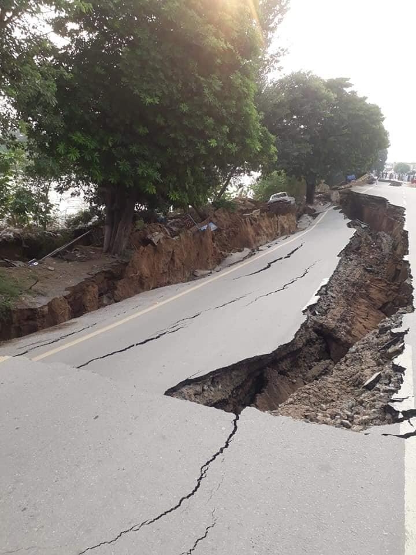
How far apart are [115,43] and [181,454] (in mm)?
9055

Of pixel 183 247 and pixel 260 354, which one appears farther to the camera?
pixel 183 247

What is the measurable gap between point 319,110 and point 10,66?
58.0ft

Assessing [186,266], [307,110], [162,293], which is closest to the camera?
[162,293]

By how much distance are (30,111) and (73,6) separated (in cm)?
215

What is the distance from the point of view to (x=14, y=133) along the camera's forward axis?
291 inches

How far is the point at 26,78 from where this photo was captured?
602 cm

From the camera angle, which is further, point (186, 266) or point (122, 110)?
point (186, 266)

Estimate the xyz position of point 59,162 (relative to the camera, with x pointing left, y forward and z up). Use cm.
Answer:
(358, 855, 277)

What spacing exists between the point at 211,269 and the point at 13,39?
7260 mm

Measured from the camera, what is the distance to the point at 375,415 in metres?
3.20

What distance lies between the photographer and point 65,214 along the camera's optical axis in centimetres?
1397

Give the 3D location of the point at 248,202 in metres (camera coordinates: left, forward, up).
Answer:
(-2.44, 21.62, 4.59)

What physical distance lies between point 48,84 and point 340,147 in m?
18.8

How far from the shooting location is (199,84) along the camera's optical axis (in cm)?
840

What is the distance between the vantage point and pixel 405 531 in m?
2.04

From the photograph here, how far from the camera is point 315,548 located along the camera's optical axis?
1.94 meters

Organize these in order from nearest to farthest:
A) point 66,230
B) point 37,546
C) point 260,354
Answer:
point 37,546 < point 260,354 < point 66,230

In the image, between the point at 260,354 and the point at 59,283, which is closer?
the point at 260,354

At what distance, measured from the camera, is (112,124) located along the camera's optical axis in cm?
840

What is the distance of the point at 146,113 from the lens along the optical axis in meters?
8.41

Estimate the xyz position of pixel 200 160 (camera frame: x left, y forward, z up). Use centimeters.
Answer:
(19, 942, 310)

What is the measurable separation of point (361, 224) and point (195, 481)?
659 inches
